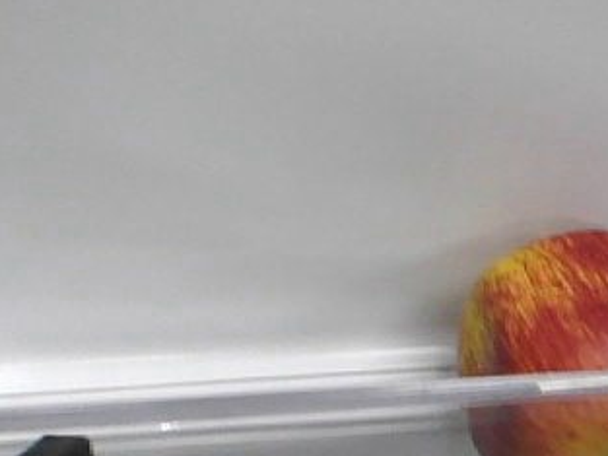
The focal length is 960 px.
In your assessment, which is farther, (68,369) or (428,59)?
(68,369)

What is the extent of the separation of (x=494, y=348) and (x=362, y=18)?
3.60 inches

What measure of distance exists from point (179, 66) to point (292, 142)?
3.5 centimetres

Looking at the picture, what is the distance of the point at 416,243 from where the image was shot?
0.281 metres

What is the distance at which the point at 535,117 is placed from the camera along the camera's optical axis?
256 mm

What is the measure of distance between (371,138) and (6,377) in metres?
0.137

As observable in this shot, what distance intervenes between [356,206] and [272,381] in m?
0.068

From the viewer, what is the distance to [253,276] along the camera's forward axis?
285 millimetres

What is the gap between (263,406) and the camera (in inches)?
9.95

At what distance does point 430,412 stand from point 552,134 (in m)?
0.083

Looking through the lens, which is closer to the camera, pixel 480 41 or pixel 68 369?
pixel 480 41

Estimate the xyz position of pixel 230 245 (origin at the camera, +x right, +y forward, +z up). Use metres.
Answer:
(-0.021, 0.278, -0.005)

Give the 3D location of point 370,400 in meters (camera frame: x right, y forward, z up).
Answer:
(0.017, 0.251, -0.046)

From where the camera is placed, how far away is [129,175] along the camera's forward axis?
26.3cm

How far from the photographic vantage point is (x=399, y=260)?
28.4 cm

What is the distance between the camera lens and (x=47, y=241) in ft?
0.902

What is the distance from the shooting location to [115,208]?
26.9cm

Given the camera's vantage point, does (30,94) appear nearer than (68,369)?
Yes

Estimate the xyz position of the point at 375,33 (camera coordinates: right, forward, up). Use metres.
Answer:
(0.018, 0.240, 0.048)

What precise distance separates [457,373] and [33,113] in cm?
13.5

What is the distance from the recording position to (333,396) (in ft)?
0.815
